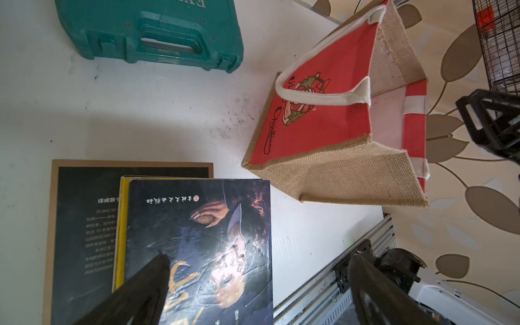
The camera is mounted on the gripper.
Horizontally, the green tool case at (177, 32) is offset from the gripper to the left.
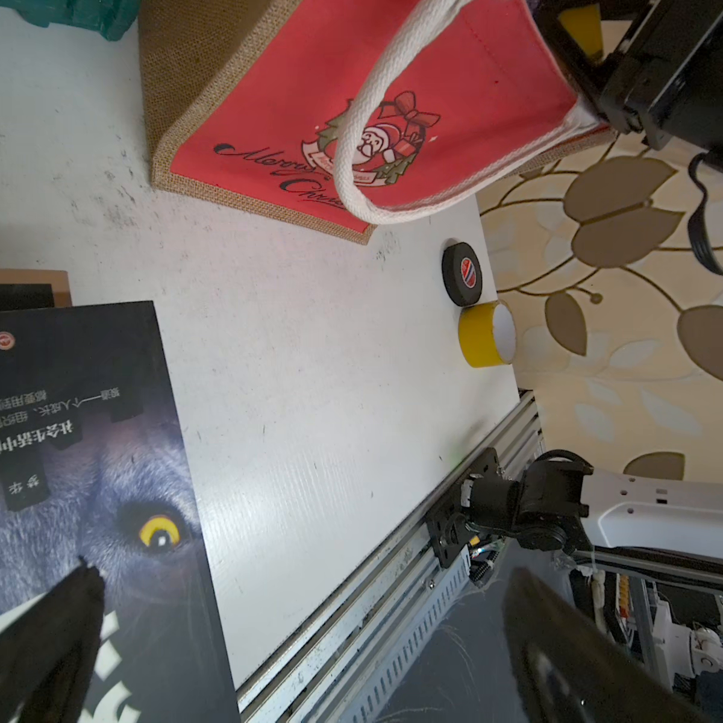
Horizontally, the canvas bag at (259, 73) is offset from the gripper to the left.
